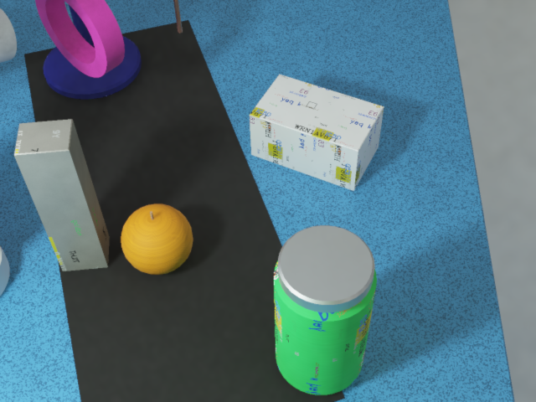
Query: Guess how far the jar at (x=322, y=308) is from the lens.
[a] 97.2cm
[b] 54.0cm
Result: [b]
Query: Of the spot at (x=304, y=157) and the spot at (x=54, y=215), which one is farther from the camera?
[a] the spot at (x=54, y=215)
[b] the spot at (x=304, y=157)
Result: [b]
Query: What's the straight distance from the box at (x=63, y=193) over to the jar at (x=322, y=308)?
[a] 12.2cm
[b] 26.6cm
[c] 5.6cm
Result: [b]
